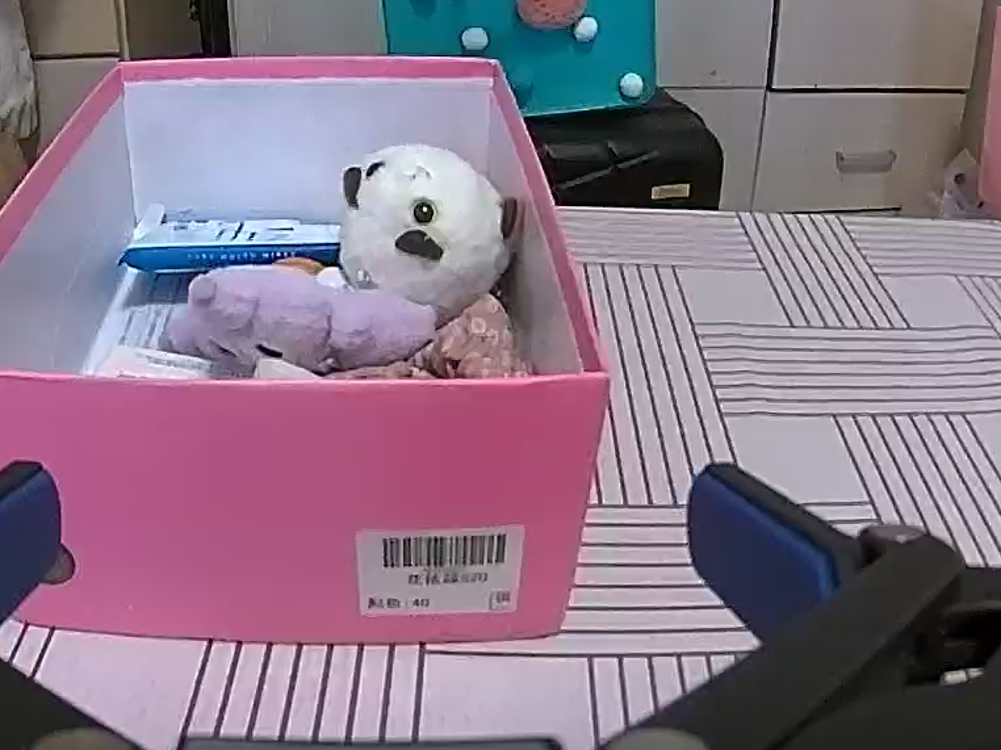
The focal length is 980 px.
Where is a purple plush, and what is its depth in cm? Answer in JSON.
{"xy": [242, 313], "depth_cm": 36.9}
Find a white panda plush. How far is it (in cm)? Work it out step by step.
Pixel: (424, 230)
Endpoints: (344, 197), (509, 262)
Size in the image = sqrt((509 - 344)^2 + (262 - 197)^2) = 177 px
Real size ≈ 7.5 cm
Distance = focal length * real size / size in the image = 980 * 7.5 / 177 = 41.5 cm
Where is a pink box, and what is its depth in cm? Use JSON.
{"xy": [221, 508], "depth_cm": 27.5}
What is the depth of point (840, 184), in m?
1.312
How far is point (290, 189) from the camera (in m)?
0.538
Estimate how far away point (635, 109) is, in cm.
109.0
